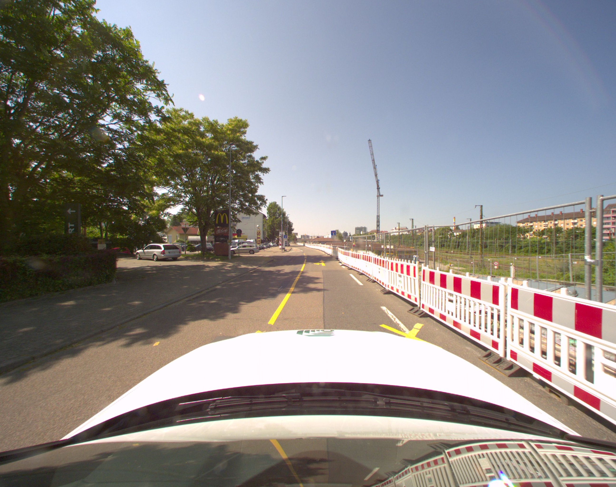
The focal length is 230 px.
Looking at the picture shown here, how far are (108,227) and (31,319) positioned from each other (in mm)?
22820

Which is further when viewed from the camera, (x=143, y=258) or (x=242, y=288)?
(x=143, y=258)

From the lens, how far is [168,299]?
256 inches

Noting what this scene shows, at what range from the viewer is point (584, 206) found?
237 cm

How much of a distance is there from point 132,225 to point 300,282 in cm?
2224

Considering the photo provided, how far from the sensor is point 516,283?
1788 cm

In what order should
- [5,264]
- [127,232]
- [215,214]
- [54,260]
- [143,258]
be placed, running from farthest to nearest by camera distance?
[127,232]
[215,214]
[143,258]
[54,260]
[5,264]

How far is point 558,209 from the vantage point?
2.62 metres

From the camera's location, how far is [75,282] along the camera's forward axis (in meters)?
7.05

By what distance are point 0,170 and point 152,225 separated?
855 inches

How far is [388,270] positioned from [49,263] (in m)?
9.60

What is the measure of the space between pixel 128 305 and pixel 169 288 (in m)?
2.21

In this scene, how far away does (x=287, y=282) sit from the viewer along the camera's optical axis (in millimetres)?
9328

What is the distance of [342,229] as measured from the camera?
27887 mm

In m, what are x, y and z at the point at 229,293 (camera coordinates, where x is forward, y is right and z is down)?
(7.31, -2.63, 1.62)

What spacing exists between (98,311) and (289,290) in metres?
4.72

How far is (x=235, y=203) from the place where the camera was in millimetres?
24561

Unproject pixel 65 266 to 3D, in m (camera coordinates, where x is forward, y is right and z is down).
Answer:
(6.79, -7.26, 0.72)

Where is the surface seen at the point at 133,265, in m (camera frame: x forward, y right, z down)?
(15.33, -11.90, 1.56)

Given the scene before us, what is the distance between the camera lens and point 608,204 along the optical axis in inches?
85.1

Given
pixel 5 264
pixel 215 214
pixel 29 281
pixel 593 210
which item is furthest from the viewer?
pixel 215 214

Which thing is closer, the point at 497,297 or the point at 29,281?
the point at 29,281

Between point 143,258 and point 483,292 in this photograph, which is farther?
point 143,258
